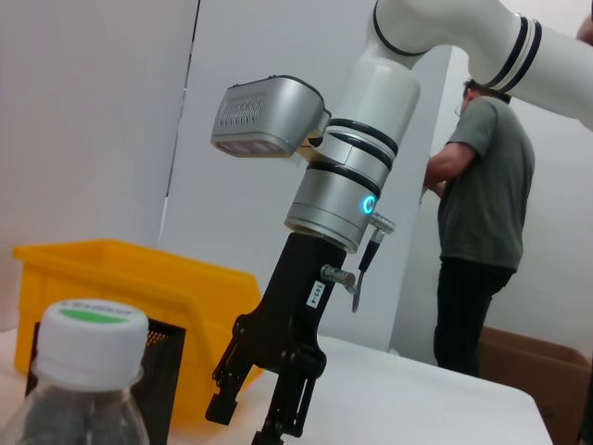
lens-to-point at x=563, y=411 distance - 235.7 cm
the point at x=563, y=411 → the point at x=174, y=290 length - 236.8 cm
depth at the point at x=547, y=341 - 255.7 cm
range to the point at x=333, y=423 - 55.8 cm
